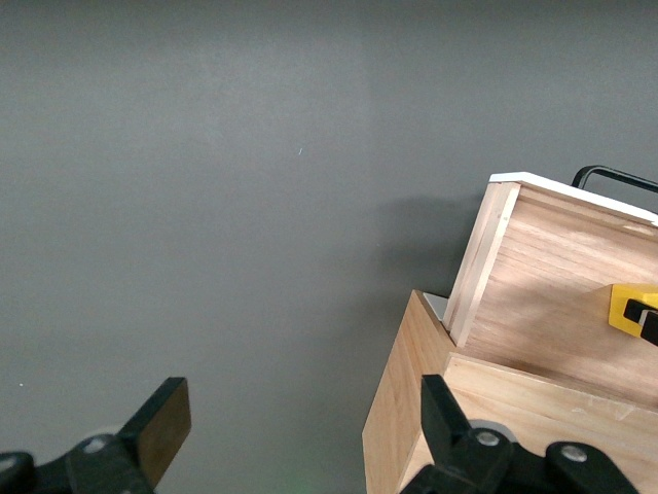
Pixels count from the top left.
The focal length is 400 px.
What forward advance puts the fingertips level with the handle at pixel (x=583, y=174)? 9.8 inches.
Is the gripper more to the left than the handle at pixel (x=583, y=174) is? Yep.
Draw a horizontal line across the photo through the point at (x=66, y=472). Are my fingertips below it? Nope.
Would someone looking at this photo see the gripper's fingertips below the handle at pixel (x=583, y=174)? Yep.
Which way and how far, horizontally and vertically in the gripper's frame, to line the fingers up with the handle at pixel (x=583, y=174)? 10.5 inches right, 4.7 inches up.
